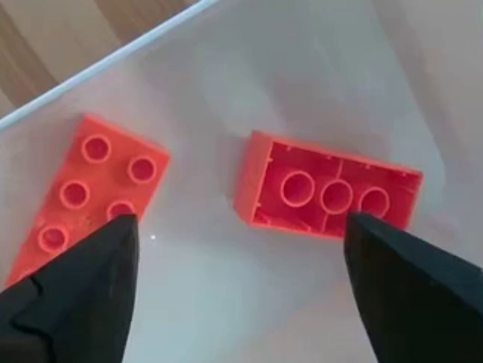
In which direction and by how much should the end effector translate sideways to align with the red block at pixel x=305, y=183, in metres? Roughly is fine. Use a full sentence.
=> The left-right offset of the red block at pixel x=305, y=183 with respect to the end effector is 0.03 metres right.
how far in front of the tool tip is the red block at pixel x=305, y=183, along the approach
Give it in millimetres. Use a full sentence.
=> Projected onto the approach axis, the distance from the fingertips to the red block at pixel x=305, y=183 comes to 66 millimetres.
